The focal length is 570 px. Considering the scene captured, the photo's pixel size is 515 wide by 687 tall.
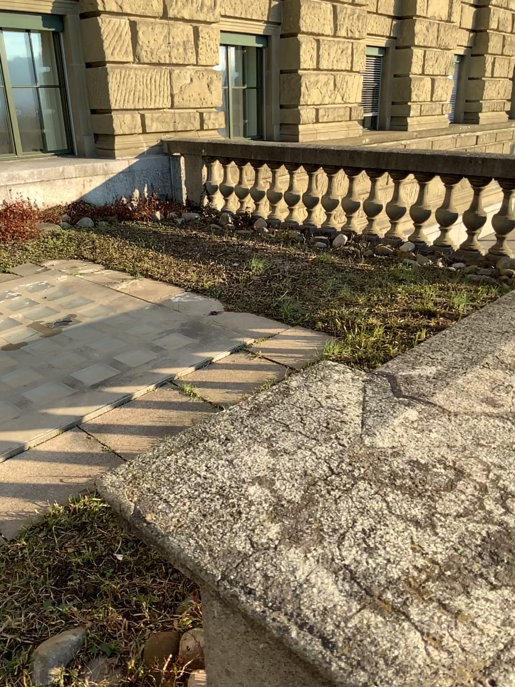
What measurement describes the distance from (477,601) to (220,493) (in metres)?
0.31

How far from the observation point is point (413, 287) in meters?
3.63

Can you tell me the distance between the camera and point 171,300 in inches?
141

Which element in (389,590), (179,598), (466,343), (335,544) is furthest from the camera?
(179,598)

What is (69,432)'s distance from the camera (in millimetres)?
2287

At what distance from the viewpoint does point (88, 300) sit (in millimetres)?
3629

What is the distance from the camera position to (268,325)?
322 cm

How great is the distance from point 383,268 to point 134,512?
3.58 m

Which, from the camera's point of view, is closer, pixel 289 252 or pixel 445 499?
pixel 445 499

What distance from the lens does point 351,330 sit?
3.12 m

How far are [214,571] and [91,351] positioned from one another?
7.96 feet

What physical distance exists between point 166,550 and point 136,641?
968mm

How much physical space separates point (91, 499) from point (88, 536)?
0.16m

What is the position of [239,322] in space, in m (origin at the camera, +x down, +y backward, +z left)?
(-0.08, -3.26, 0.10)

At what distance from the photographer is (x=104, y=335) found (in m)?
3.09

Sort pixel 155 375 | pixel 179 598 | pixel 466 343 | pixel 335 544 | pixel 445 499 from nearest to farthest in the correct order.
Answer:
pixel 335 544, pixel 445 499, pixel 466 343, pixel 179 598, pixel 155 375

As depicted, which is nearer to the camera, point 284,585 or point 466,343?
point 284,585

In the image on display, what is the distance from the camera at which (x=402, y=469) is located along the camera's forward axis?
2.43 feet

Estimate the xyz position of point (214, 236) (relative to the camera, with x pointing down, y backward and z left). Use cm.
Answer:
(-87, -498, 37)

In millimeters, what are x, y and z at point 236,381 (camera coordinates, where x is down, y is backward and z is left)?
(206, -2600, 93)

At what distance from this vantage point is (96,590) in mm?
1581

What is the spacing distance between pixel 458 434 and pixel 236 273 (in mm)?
3306
